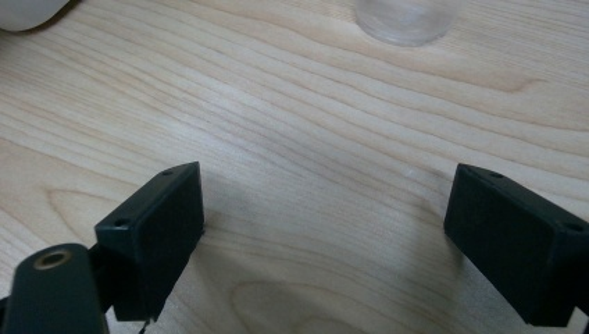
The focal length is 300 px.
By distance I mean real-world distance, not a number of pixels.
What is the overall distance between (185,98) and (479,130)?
4.74 inches

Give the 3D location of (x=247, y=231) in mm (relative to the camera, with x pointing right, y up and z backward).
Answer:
(-15, -22, -101)

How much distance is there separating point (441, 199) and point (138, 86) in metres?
0.130

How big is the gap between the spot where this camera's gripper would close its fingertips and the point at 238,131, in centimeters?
3.8

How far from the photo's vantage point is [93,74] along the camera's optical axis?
13.4cm

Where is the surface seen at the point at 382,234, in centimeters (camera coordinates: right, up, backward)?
(3.0, -2.3, -10.0)

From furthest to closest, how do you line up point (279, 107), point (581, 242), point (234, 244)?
point (279, 107) > point (234, 244) > point (581, 242)

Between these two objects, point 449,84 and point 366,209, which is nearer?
point 366,209

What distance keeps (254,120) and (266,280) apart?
0.061 m

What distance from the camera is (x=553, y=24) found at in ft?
0.480

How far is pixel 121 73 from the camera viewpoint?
0.440 ft

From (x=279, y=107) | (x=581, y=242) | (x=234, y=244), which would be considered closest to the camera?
(x=581, y=242)

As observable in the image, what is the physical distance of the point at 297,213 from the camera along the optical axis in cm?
10.4

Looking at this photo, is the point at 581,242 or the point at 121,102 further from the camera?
the point at 121,102

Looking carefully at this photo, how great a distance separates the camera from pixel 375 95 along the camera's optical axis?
0.416 ft

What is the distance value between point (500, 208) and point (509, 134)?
63 mm

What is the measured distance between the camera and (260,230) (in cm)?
10.1

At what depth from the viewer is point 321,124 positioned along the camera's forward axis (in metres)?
0.120

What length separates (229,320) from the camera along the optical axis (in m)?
0.090

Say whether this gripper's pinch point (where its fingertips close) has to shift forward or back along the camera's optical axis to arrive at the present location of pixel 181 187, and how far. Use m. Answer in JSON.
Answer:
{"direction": "back", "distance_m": 0.035}

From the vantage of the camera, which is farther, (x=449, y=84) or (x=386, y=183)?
(x=449, y=84)

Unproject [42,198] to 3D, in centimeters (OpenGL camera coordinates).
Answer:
(-9.0, -1.1, -10.7)

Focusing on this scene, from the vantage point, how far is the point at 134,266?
6.1 centimetres

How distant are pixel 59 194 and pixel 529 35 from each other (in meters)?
0.213

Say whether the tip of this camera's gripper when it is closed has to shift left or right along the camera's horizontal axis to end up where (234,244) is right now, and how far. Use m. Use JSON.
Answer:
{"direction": "left", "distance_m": 0.029}

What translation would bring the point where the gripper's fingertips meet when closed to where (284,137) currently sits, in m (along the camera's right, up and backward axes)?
(-0.013, 0.018, -0.005)

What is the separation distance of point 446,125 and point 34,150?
0.162m
